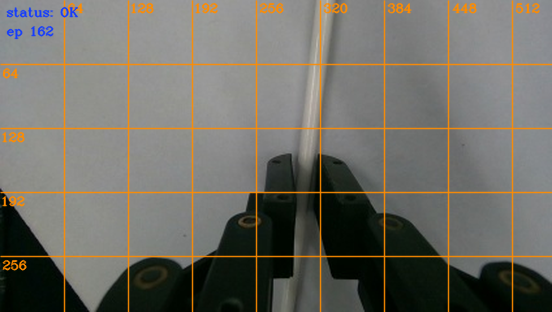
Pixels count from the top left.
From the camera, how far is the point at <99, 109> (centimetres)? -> 10.4 centimetres.
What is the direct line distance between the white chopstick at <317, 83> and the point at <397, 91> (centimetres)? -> 2.9 centimetres.
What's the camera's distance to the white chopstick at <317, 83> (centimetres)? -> 10.0 centimetres.
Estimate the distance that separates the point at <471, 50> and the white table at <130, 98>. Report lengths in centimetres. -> 12.4 centimetres.
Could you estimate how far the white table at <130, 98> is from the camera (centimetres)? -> 10.4 centimetres.
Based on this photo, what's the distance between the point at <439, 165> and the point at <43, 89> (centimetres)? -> 14.8 centimetres.
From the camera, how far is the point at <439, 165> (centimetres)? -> 10.2 centimetres.
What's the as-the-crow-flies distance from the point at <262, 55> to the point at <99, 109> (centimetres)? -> 6.4 centimetres.
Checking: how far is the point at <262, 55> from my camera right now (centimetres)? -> 10.1 centimetres.
